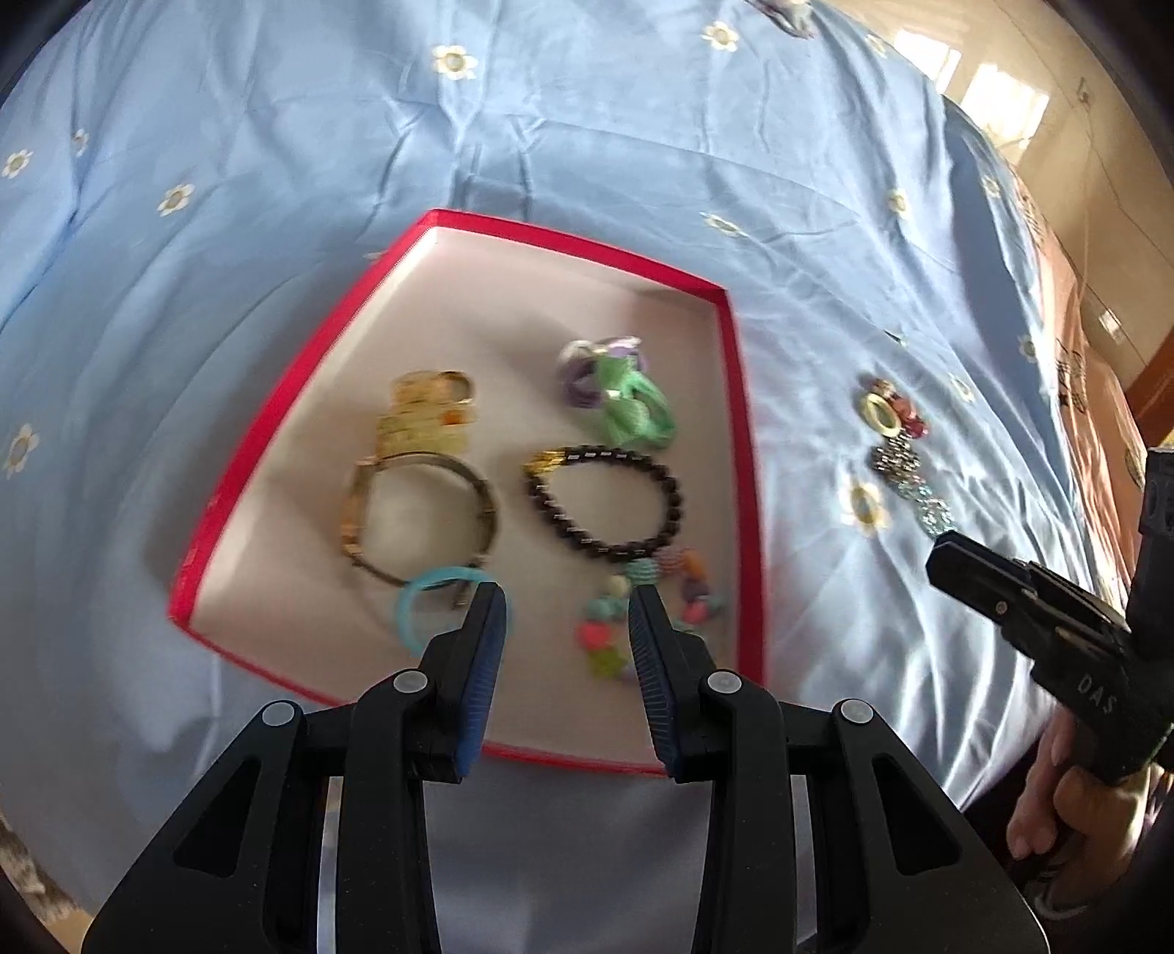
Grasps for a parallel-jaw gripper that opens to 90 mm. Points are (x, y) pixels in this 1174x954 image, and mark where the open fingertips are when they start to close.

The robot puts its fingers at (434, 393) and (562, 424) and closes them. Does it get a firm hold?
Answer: No

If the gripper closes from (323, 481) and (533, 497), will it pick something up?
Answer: Yes

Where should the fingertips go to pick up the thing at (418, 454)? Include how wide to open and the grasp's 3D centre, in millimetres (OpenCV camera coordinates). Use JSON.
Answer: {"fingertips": [[386, 383], [407, 505]], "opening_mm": 67, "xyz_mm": [-74, -19, 185]}

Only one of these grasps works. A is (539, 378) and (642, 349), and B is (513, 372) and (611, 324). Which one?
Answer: A

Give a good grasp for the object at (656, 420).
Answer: [[568, 418], [656, 357]]

